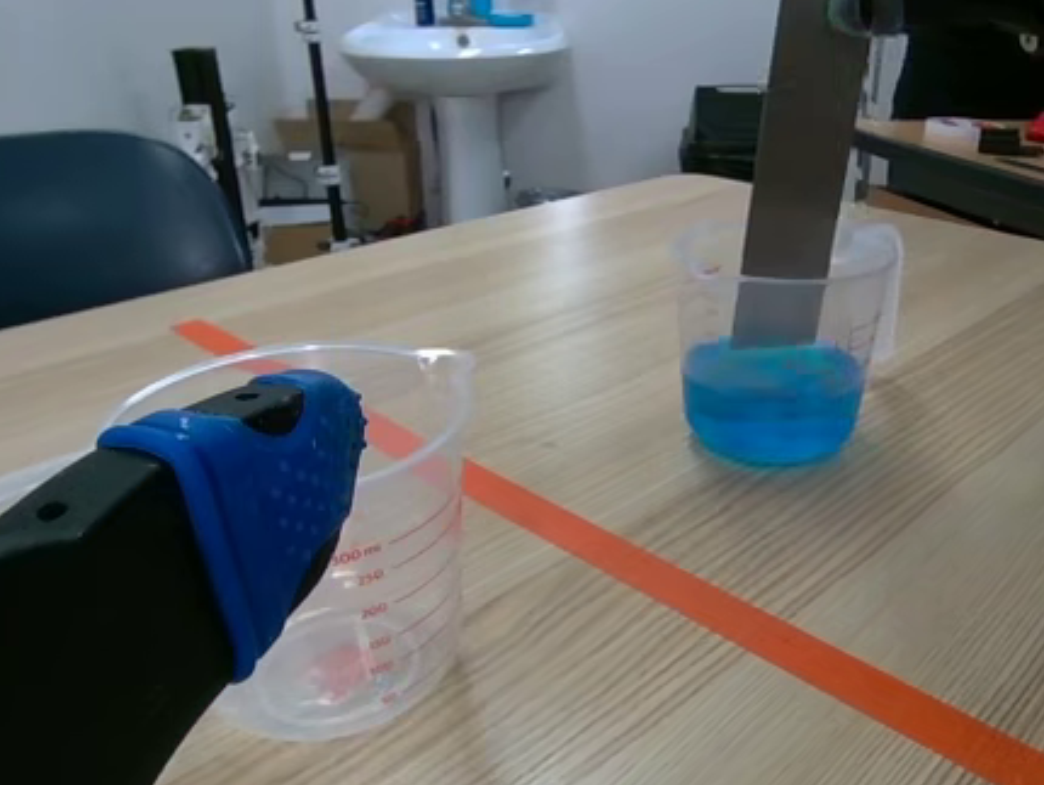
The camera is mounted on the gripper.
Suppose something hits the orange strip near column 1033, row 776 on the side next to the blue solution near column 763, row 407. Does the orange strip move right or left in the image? right
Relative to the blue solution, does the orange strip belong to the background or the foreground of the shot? the foreground
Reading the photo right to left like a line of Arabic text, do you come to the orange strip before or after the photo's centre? before
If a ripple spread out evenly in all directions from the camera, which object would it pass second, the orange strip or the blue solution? the blue solution
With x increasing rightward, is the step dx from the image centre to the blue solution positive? yes
